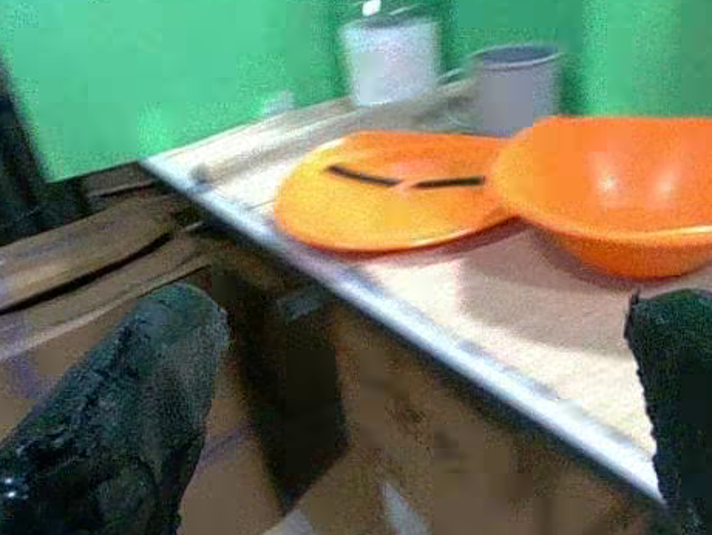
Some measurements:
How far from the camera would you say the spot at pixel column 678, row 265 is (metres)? 0.318 metres
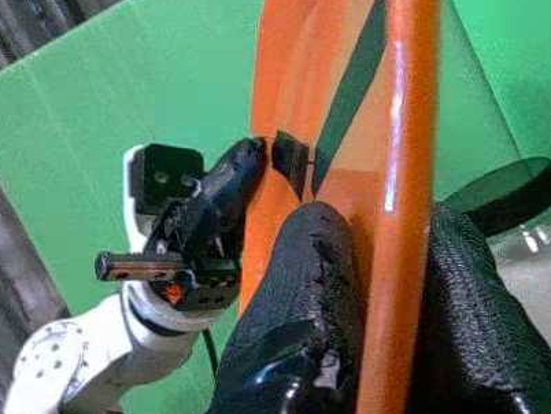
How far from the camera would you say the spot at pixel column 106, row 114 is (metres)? 0.530 metres
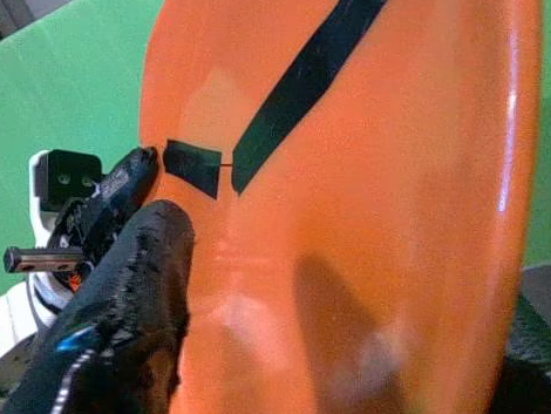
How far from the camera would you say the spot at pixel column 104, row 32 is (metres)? 0.507 metres
